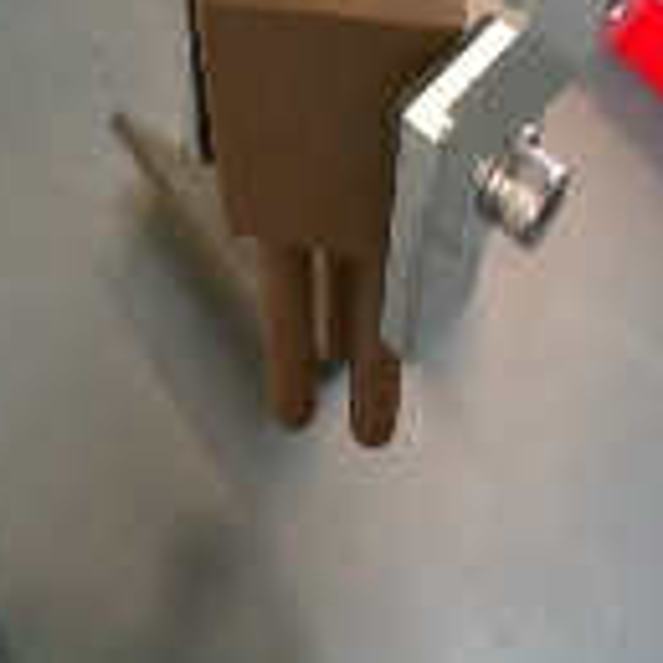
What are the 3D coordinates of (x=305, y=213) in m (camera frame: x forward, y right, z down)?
(0.138, -0.005, -0.015)

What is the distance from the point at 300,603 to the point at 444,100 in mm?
195

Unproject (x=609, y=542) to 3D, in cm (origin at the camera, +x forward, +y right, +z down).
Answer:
(28.8, 9.8, 5.6)

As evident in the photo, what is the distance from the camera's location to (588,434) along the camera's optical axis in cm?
30.9

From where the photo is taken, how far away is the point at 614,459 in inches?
11.95

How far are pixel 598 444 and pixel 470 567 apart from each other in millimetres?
65

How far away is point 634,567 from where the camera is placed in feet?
0.93

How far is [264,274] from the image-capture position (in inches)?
6.27

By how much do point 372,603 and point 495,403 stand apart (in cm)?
8.0

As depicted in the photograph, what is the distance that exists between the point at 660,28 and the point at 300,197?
12.33 inches

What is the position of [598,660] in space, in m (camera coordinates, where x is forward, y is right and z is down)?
(0.267, 0.088, 0.082)

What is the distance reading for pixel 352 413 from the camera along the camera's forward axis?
184 millimetres

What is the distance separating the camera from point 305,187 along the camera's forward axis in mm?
134

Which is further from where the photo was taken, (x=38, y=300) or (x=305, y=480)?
(x=38, y=300)

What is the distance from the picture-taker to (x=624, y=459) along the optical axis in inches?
11.95

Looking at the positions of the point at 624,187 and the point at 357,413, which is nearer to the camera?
the point at 357,413

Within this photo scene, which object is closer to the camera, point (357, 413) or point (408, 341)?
point (408, 341)

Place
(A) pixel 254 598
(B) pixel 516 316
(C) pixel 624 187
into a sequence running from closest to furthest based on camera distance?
(A) pixel 254 598 → (B) pixel 516 316 → (C) pixel 624 187

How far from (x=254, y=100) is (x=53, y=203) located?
0.27 meters

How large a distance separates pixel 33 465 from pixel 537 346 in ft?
0.66

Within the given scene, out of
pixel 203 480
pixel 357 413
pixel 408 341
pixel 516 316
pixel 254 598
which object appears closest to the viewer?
pixel 408 341

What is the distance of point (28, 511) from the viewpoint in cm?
29.0

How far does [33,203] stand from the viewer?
0.36m
